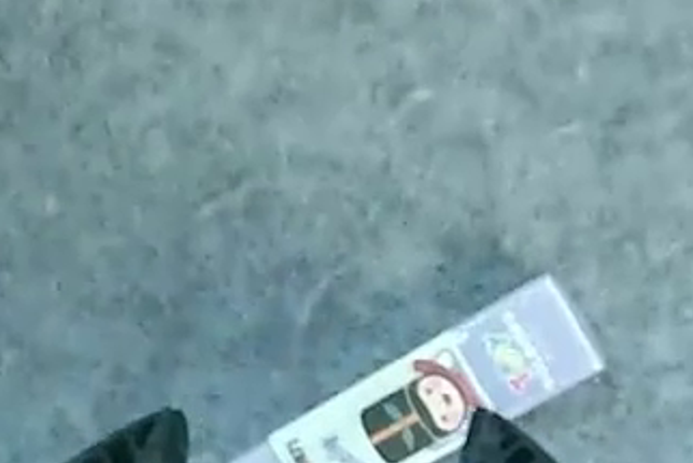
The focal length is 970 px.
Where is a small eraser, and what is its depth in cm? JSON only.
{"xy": [524, 352], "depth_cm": 14.2}
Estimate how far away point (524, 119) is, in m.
0.153
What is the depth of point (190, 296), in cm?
17.0
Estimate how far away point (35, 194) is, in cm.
17.9
